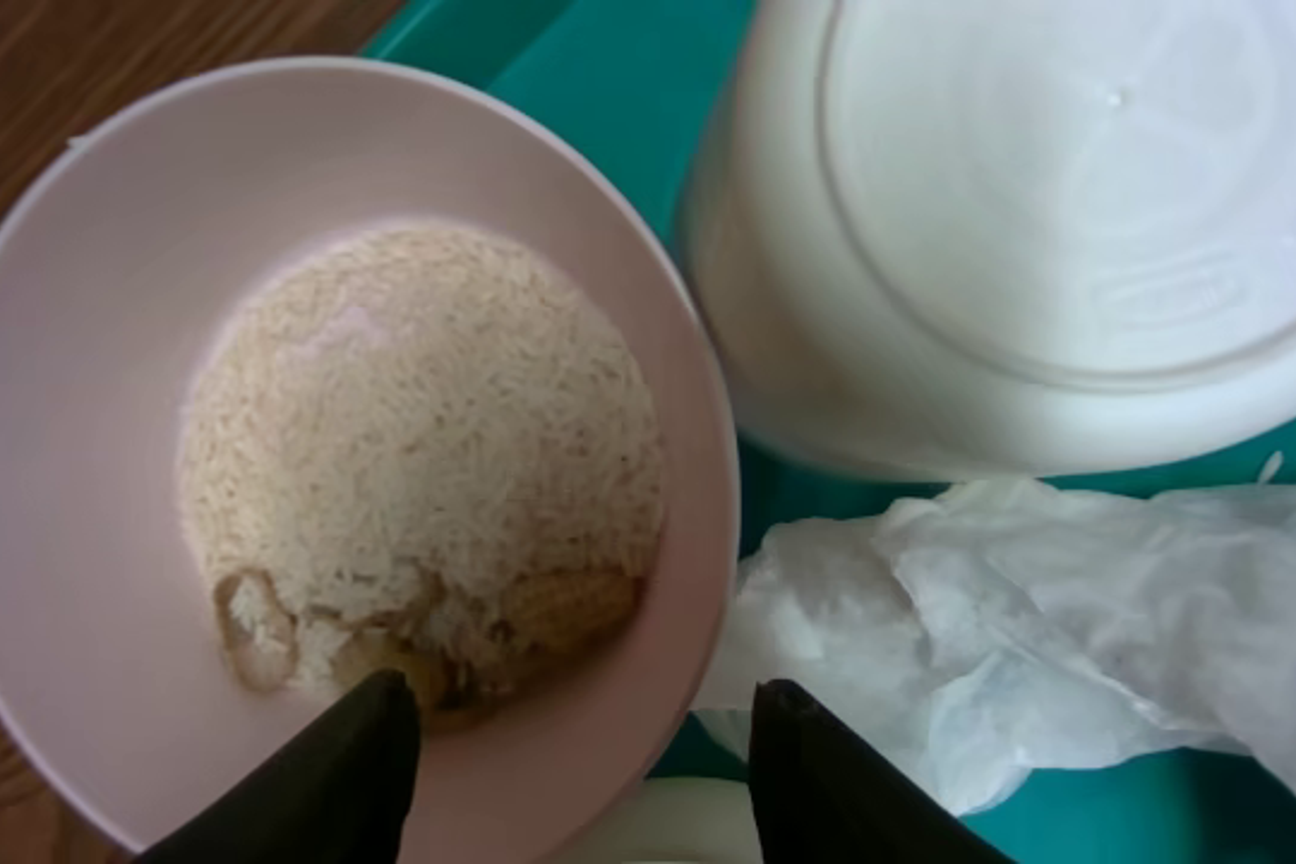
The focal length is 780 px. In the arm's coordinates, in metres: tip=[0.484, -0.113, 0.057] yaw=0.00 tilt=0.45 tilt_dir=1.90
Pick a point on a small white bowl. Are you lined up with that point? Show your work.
Small white bowl: pixel (80, 481)
Spot straight below the gripper: (609, 636)
Gap right in the image ~ -0.088 m
Gap up in the image ~ 0.024 m
Image right, in the arm's axes = (cos(yaw), sin(yaw)) = (cos(0.00), sin(0.00)) = (1.000, 0.000)
Image up, in the arm's axes = (-sin(yaw), cos(yaw)) = (0.000, 1.000)
Move = gap right * image right + gap up * image up = -0.088 * (1.000, 0.000) + 0.024 * (0.000, 1.000) = (-0.088, 0.024) m
New position = tip + move = (0.484, -0.113) + (-0.088, 0.024) = (0.396, -0.089) m
Length of the move = sqrt((-0.088)**2 + 0.024**2) = 0.091 m
Lined up (within 0.02 m)? 0.091 >= 0.02, so no
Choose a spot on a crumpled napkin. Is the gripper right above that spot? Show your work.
Crumpled napkin: pixel (1040, 627)
Spot straight below the gripper: (609, 636)
Gap right in the image ~ 0.069 m
Gap up in the image ~ 0.003 m
Image right, in the arm's axes = (cos(yaw), sin(yaw)) = (cos(0.00), sin(0.00)) = (1.000, 0.000)
Image up, in the arm's axes = (-sin(yaw), cos(yaw)) = (0.000, 1.000)
Move = gap right * image right + gap up * image up = 0.069 * (1.000, 0.000) + 0.003 * (0.000, 1.000) = (0.069, 0.003) m
New position = tip + move = (0.484, -0.113) + (0.069, 0.003) = (0.553, -0.110) m
Length of the move = sqrt(0.069**2 + 0.003**2) = 0.069 m
Lined up (within 0.02 m)? 0.069 >= 0.02, so no
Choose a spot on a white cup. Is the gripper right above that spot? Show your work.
White cup: pixel (1064, 217)
Spot straight below the gripper: (609, 636)
Gap right in the image ~ 0.042 m
Gap up in the image ~ 0.053 m
Image right, in the arm's axes = (cos(yaw), sin(yaw)) = (cos(0.00), sin(0.00)) = (1.000, 0.000)
Image up, in the arm's axes = (-sin(yaw), cos(yaw)) = (0.000, 1.000)
Move = gap right * image right + gap up * image up = 0.042 * (1.000, 0.000) + 0.053 * (0.000, 1.000) = (0.042, 0.053) m
New position = tip + move = (0.484, -0.113) + (0.042, 0.053) = (0.526, -0.060) m
Length of the move = sqrt(0.042**2 + 0.053**2) = 0.068 m
Lined up (within 0.02 m)? 0.068 >= 0.02, so no
